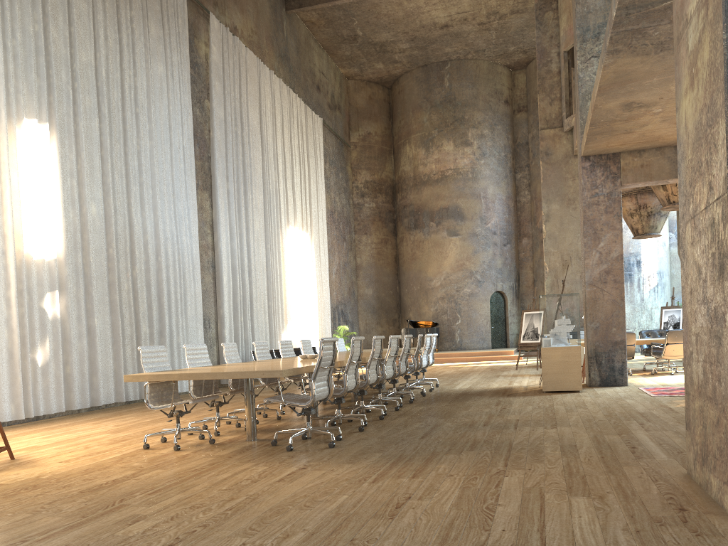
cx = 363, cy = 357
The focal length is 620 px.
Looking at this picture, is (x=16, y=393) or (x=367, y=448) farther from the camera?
(x=16, y=393)

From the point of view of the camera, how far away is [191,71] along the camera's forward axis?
13.8 metres

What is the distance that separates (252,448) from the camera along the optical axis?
19.5 feet

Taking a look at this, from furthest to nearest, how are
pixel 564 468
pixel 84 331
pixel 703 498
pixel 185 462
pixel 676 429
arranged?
pixel 84 331
pixel 676 429
pixel 185 462
pixel 564 468
pixel 703 498

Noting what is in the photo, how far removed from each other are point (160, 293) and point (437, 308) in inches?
567

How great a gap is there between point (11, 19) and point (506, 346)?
19.9m

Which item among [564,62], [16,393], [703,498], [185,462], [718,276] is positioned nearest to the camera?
[718,276]

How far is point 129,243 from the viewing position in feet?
36.8

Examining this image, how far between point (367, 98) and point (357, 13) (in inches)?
216

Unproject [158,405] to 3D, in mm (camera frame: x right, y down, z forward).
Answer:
(-2042, 477, 6198)

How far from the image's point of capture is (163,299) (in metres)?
12.1

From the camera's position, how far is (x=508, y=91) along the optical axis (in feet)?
82.2

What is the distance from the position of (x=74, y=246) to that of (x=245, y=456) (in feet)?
20.4

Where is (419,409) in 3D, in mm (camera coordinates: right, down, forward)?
(743, 707, 8430)

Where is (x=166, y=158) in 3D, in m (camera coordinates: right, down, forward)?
(-3.96, -3.97, 12.49)

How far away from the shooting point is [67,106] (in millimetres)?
9876

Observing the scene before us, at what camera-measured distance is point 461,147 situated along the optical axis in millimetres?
24192

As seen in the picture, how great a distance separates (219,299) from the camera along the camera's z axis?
14.5 metres

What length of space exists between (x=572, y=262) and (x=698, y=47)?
558 inches

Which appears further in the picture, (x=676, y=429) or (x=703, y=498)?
(x=676, y=429)

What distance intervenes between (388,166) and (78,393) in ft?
63.9

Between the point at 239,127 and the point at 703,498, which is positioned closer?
the point at 703,498

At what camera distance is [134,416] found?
30.5 ft
